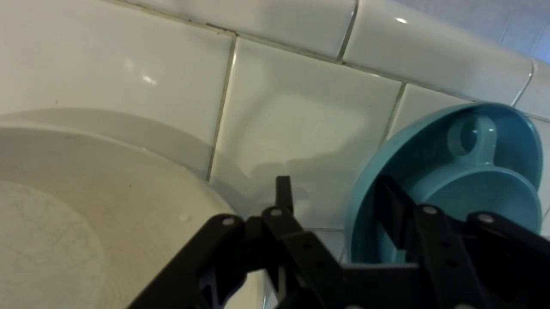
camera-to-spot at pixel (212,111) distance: 169 millimeters
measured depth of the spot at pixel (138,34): 145 millimeters
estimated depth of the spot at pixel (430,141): 194 millimeters
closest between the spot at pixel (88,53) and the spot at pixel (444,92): the spot at pixel (88,53)
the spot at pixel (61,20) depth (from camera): 134 millimeters
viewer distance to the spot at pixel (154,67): 152 millimeters
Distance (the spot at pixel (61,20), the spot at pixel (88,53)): 15 millimeters
